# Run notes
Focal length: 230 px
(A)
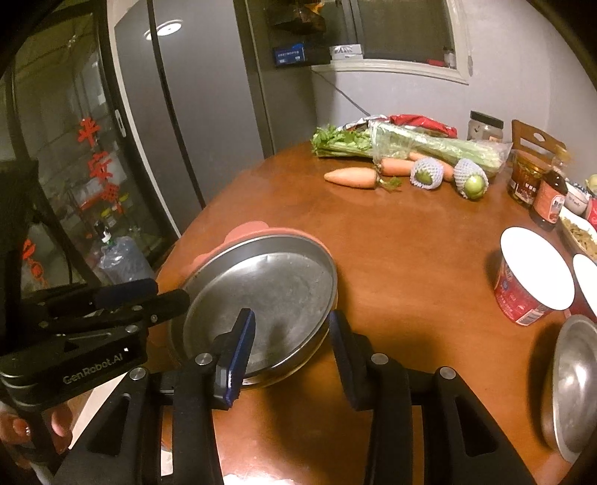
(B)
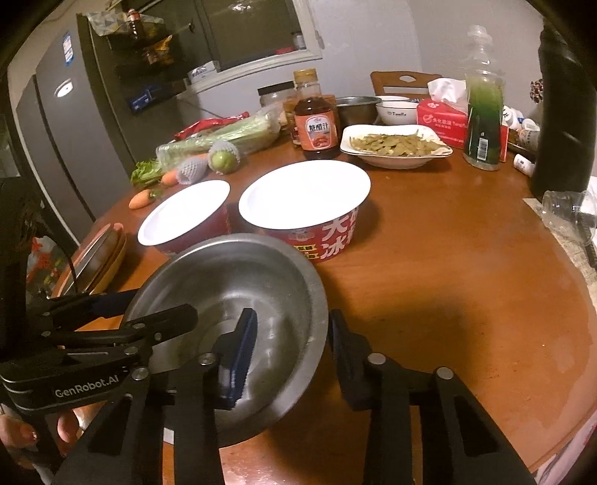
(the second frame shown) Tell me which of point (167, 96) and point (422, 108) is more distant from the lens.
It's point (167, 96).
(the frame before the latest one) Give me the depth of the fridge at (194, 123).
Looks like 85 cm.
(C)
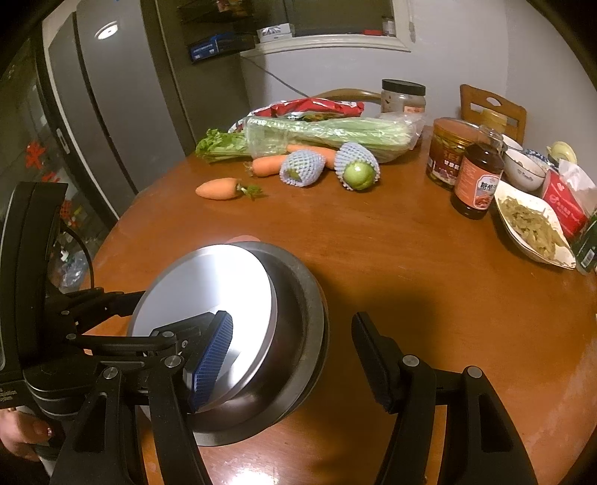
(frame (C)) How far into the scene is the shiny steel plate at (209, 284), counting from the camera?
It's 15 cm away.
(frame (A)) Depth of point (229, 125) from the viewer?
80 cm.
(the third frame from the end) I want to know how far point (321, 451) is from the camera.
It's 11 cm away.
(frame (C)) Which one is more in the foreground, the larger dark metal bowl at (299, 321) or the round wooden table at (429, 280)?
The larger dark metal bowl is closest.
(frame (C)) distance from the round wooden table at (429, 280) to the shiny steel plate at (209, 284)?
Around 20 cm, point to point.
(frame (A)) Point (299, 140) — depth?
Its depth is about 110 cm.
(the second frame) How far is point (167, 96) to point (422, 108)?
Around 114 cm.
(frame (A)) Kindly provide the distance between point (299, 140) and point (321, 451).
I'd say 123 cm.
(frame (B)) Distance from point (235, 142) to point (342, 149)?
Straight line: 24 cm.
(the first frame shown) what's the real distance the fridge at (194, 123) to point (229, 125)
My estimate is 21 cm.
